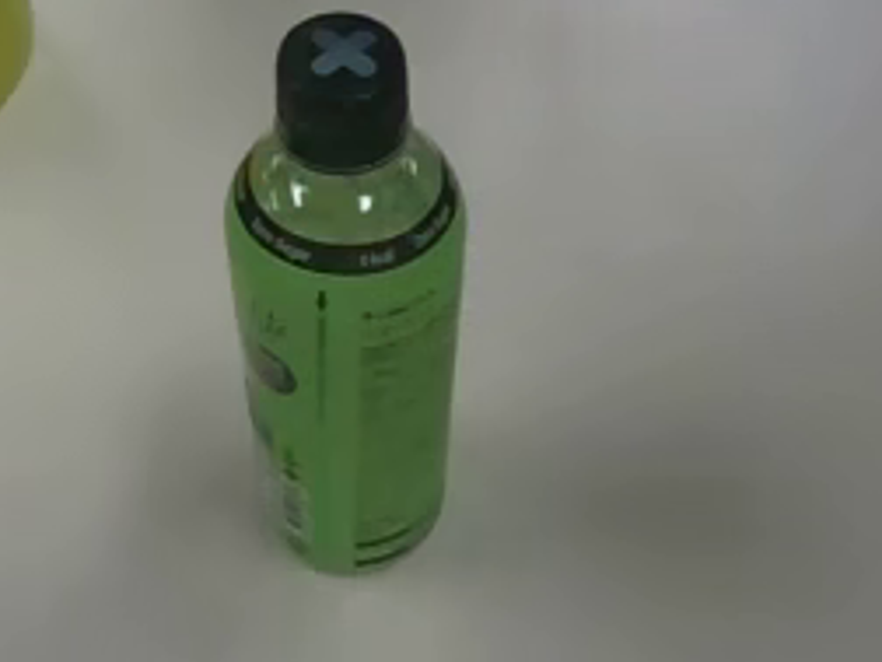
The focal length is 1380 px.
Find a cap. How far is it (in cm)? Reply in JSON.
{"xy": [330, 89], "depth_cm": 30.5}
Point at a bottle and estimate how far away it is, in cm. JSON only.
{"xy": [341, 243], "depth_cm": 33.2}
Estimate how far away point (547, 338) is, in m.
0.526
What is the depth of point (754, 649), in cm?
46.1
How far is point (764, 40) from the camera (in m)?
0.613
